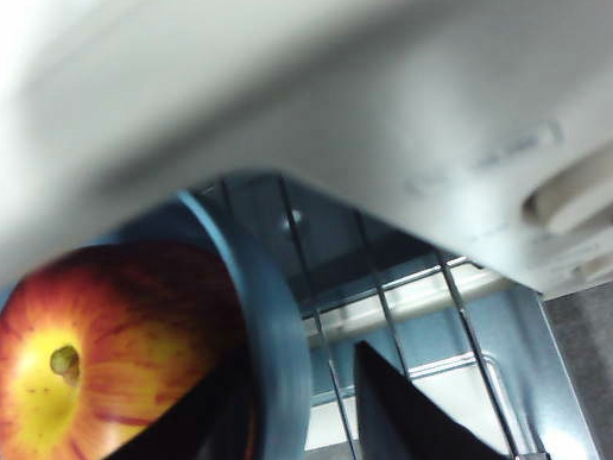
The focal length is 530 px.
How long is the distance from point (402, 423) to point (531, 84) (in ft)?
0.203

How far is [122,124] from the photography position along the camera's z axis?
0.136 ft

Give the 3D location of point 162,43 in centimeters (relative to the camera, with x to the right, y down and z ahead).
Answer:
(-1.0, -1.3, 3.6)

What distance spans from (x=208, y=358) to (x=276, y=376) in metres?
0.017

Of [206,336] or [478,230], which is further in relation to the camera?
[206,336]

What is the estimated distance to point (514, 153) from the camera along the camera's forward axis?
0.048 metres

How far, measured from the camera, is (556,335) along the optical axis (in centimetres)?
20.2

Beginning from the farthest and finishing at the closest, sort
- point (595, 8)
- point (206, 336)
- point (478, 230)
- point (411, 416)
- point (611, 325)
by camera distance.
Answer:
point (611, 325) > point (206, 336) > point (411, 416) > point (478, 230) > point (595, 8)

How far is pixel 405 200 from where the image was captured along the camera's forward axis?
52 mm

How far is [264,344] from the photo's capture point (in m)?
0.104

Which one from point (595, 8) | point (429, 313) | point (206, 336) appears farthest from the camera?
point (429, 313)

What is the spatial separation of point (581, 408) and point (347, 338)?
3.64 inches

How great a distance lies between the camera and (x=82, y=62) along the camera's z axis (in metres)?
0.039

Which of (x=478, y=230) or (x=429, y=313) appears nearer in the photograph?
(x=478, y=230)

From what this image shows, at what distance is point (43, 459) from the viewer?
11.9cm

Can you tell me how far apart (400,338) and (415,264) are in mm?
32

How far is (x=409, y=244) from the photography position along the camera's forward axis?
0.229m

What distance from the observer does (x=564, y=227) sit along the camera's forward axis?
6.9 centimetres

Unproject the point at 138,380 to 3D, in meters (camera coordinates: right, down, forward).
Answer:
(-0.036, 0.032, 0.113)

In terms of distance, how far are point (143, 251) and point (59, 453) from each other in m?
0.048

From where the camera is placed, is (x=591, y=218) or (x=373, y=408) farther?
(x=373, y=408)

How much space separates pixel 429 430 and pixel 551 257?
0.131 feet

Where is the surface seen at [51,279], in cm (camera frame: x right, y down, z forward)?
(-6.3, 1.2, 13.1)
